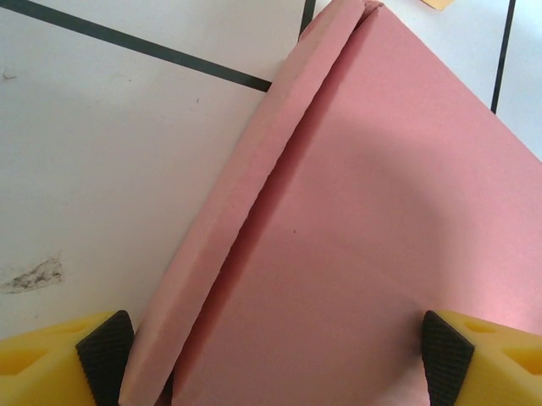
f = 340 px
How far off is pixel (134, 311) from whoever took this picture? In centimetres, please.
about 10.1 centimetres
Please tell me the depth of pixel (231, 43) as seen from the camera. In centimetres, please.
about 10.7 centimetres
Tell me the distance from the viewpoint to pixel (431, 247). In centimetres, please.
about 9.2 centimetres
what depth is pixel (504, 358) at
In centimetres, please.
about 6.5 centimetres
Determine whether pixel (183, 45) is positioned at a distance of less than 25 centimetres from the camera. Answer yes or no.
yes
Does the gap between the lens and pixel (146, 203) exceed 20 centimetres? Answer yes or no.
no
